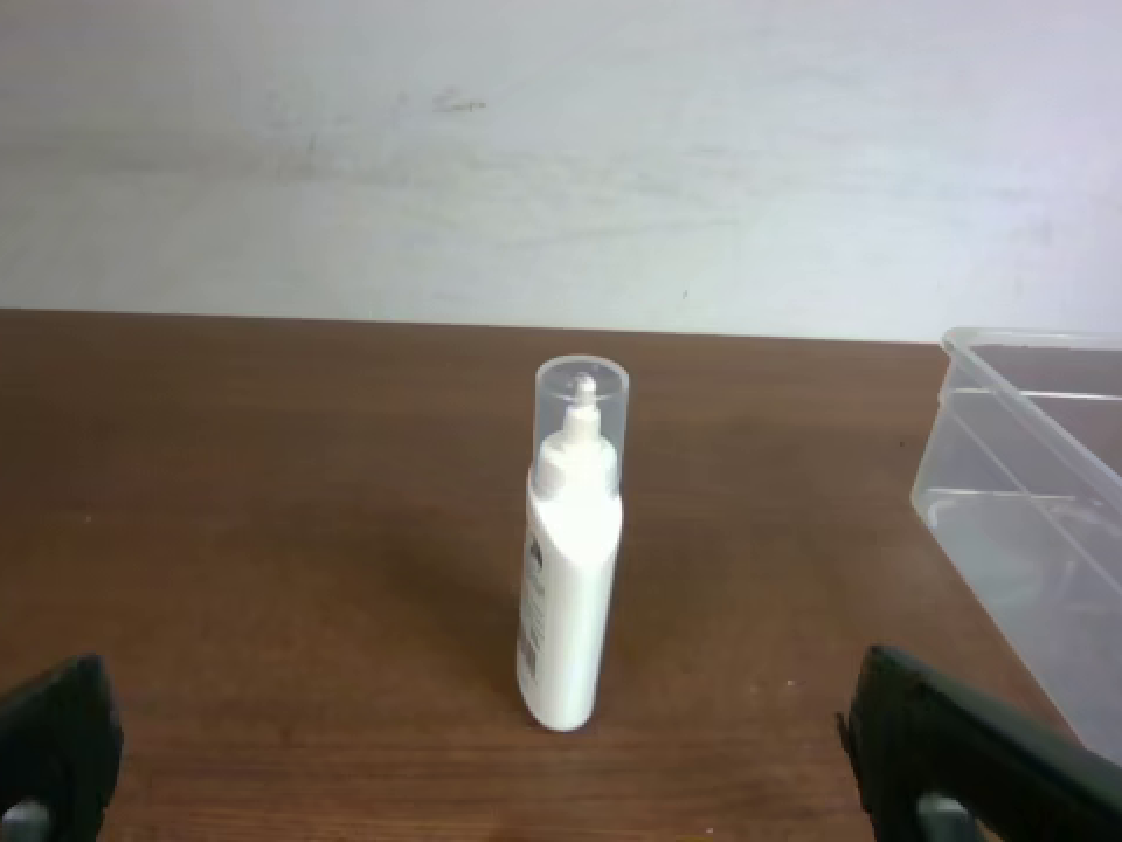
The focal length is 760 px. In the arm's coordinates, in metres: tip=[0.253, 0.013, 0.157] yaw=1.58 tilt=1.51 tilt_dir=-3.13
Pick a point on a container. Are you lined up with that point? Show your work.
Container: pixel (1074, 499)
Where the gripper would land, going straight down: below the image
Error right in the image ≈ 0.229 m
Error up in the image ≈ 0.173 m
Image right, in the arm's axes = (cos(yaw), sin(yaw)) = (cos(1.58), sin(1.58)) = (-0.009, 1.000)
Image up, in the arm's axes = (-sin(yaw), cos(yaw)) = (-1.000, -0.009)
Move = error right × image right + error up × image up = 0.229 × (-0.009, 1.000) + 0.173 × (-1.000, -0.009) = (-0.175, 0.227) m
New position = tip + move = (0.253, 0.013) + (-0.175, 0.227) = (0.078, 0.240) m
Distance to move = √((-0.175)² + 0.227²) = 0.287 m
Lined up (within 0.02 m)? 0.287 ≥ 0.02, so no
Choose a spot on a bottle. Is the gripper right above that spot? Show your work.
Bottle: pixel (573, 504)
Where the gripper would land, going straight down: below the image
Error right in the image ≈ 0.029 m
Error up in the image ≈ 0.134 m
Image right, in the arm's axes = (cos(yaw), sin(yaw)) = (cos(1.58), sin(1.58)) = (-0.009, 1.000)
Image up, in the arm's axes = (-sin(yaw), cos(yaw)) = (-1.000, -0.009)
Move = error right × image right + error up × image up = 0.029 × (-0.009, 1.000) + 0.134 × (-1.000, -0.009) = (-0.134, 0.028) m
New position = tip + move = (0.253, 0.013) + (-0.134, 0.028) = (0.119, 0.041) m
Distance to move = √((-0.134)² + 0.028²) = 0.137 m
Lined up (within 0.02 m)? 0.137 ≥ 0.02, so no
